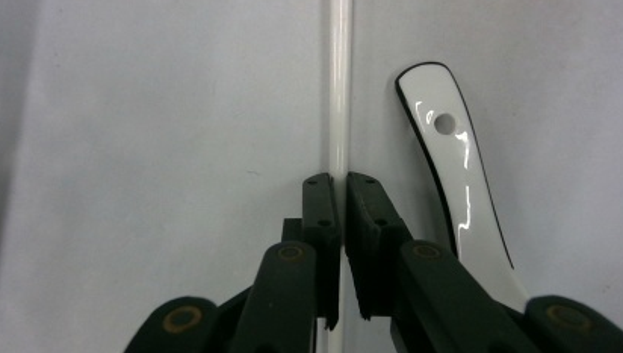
The surface at (11, 190) lies at roughly 10.7 cm from the camera.
The distance from the camera to the surface at (564, 238) is 11.2 cm.
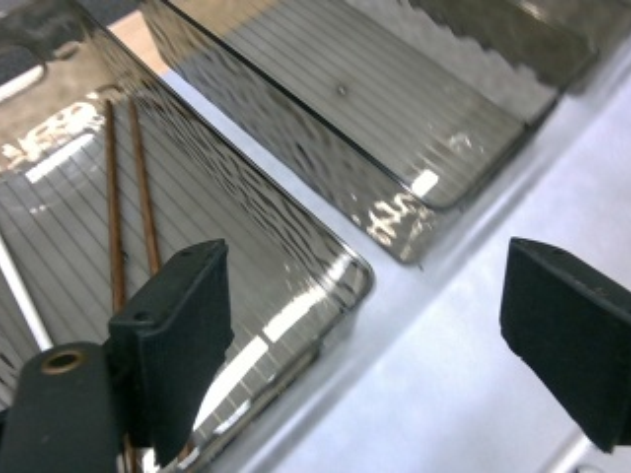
The surface at (478, 186) lies at roughly 20.2 cm from the camera.
The distance from the camera to the surface at (330, 142) is 22.4 cm.
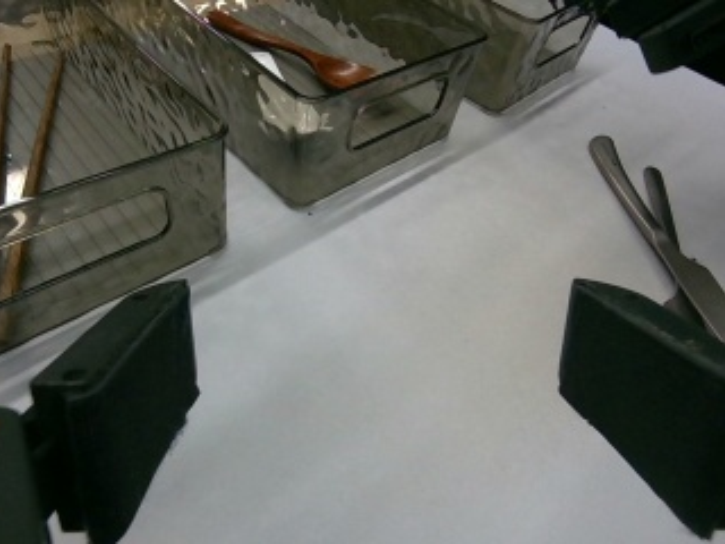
The surface at (14, 266) lies at roughly 22.8 cm from the camera.
The distance from the camera to the surface at (343, 400) is 22.6 cm.
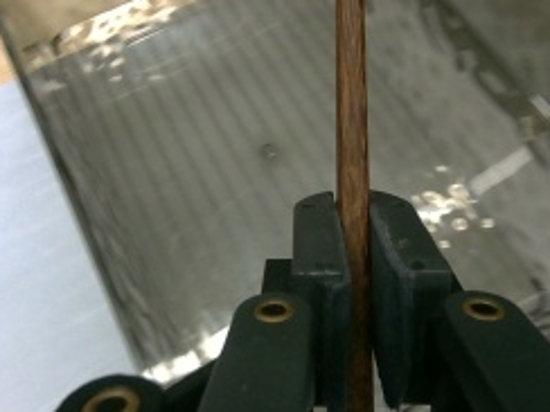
The surface at (145, 181) lies at roughly 24.2 cm from the camera.
The distance from the camera to the surface at (73, 55) is 27.5 cm.
